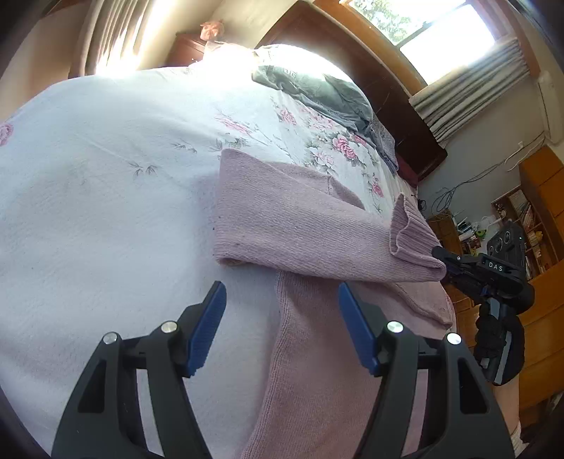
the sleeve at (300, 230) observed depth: 21.1 centimetres
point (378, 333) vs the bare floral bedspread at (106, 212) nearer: Point (378, 333)
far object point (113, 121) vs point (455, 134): Point (455, 134)
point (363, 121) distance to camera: 106.9 centimetres
